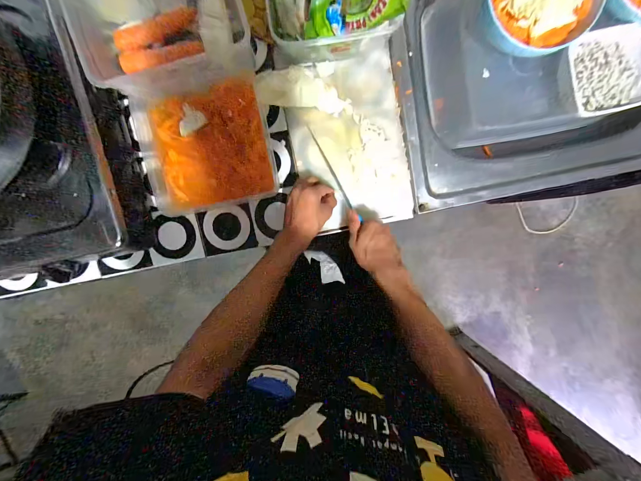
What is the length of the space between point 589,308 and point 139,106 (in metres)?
1.924

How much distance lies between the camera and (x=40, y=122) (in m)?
0.345

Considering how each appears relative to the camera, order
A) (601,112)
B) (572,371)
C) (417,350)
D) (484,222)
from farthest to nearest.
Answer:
(572,371)
(484,222)
(601,112)
(417,350)

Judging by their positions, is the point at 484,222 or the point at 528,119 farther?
the point at 484,222

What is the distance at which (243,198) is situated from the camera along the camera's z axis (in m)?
0.495

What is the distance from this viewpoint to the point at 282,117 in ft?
1.578

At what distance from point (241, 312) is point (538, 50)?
0.563 metres

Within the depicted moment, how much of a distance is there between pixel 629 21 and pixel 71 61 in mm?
769

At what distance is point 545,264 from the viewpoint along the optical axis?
131.1 centimetres

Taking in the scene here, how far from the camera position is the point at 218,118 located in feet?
1.476

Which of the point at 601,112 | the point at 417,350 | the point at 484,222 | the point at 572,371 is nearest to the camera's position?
the point at 417,350

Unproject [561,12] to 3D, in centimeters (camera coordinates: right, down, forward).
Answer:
(32.2, -30.5, 36.4)

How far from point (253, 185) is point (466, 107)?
40.1 cm

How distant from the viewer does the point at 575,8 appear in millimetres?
369

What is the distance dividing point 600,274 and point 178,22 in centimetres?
195.5

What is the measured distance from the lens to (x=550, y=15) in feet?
1.188

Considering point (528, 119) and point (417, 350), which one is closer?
point (417, 350)

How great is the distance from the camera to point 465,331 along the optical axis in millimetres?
1355

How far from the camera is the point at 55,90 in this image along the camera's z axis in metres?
0.355

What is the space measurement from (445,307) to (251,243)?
1.185m

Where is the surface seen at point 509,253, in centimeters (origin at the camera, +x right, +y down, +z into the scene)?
(90.5, 6.3, 130.3)

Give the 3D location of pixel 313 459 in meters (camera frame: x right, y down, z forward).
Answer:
(-0.009, 0.270, 0.334)

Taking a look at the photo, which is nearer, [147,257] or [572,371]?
[147,257]
